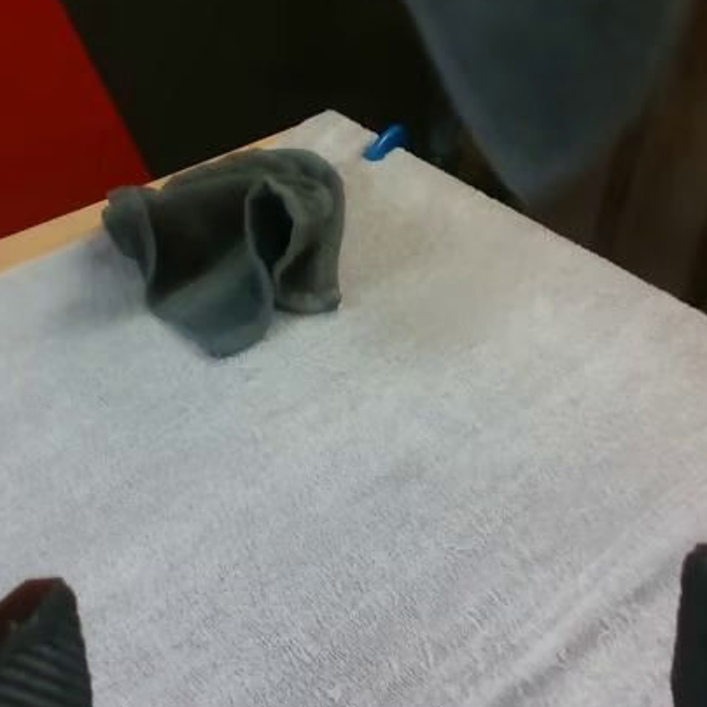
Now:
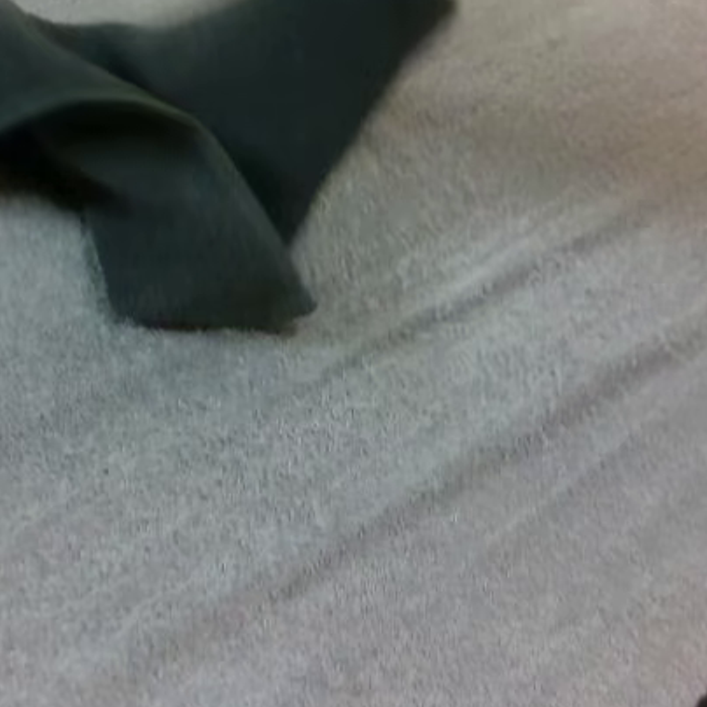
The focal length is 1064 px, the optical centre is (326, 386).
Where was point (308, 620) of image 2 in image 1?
out of view
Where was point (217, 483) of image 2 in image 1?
out of view
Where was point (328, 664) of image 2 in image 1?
out of view
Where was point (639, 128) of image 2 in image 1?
[673, 465]
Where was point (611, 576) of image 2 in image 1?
out of view
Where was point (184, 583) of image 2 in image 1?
out of view
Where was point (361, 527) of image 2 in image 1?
out of view
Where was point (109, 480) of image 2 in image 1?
out of view
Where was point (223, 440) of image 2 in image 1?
out of view
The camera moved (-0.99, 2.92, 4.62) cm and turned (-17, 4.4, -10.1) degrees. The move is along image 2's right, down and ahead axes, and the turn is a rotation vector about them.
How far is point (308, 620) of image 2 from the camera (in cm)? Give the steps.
In image 1: out of view, so can't triangulate
Depth by eye ≈ 38.9 cm
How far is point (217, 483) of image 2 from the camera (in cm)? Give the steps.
In image 1: out of view, so can't triangulate
Depth by eye ≈ 40.6 cm
